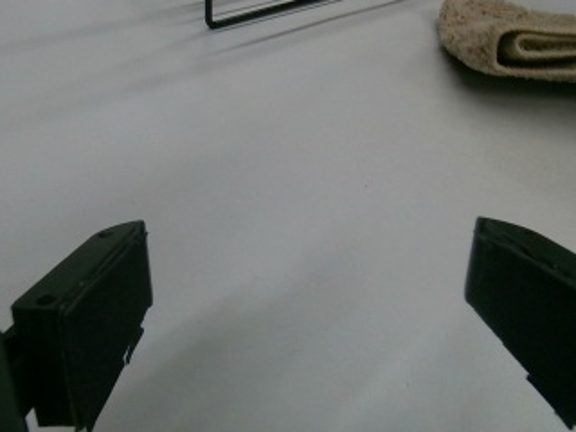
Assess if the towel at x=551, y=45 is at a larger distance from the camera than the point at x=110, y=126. yes
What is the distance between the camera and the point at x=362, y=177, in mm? 188
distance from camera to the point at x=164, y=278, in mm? 139
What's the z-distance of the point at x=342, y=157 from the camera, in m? 0.194
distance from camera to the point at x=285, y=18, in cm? 27.1
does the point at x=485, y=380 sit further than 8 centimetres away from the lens yes
